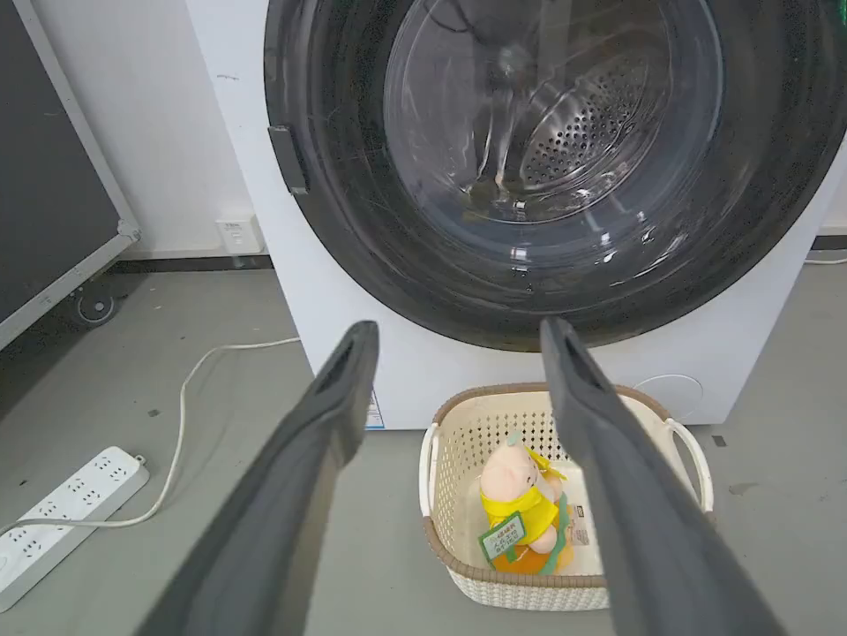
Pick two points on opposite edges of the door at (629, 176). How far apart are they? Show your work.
Real span ≈ 47.9 cm
Edge pixels: (284, 176), (825, 176)
Span in the image = 825 − 284 = 541 px
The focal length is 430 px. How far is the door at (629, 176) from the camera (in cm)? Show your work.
Depth = focal length × real span ÷ span in the image = 430 × 47.9 ÷ 541 = 38.1 cm
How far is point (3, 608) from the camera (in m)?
0.519
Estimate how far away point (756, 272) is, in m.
0.478
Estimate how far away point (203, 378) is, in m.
0.846
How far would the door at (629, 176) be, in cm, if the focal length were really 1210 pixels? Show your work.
Depth = focal length × real span ÷ span in the image = 1210 × 47.9 ÷ 541 = 107.1 cm
